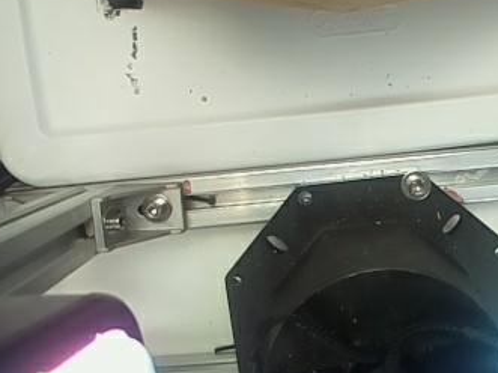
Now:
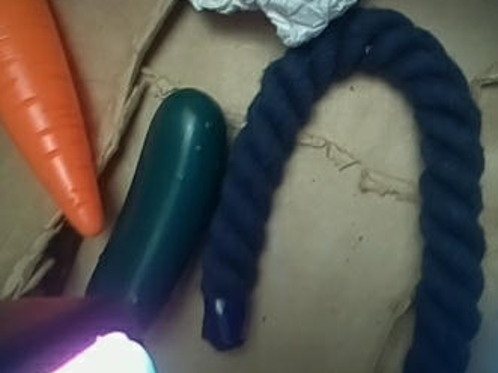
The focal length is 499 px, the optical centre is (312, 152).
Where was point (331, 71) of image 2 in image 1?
out of view
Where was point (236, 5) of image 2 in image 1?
out of view
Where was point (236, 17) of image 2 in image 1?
out of view
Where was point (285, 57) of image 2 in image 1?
out of view
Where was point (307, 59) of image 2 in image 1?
out of view
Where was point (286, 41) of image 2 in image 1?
out of view
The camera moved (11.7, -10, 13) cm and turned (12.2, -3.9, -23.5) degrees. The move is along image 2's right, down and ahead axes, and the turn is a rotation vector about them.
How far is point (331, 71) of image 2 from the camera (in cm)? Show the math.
Match in image 1: out of view, so can't triangulate
Estimated depth ≈ 14.8 cm
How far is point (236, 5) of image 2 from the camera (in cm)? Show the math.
Match in image 1: out of view, so can't triangulate
Estimated depth ≈ 14.1 cm
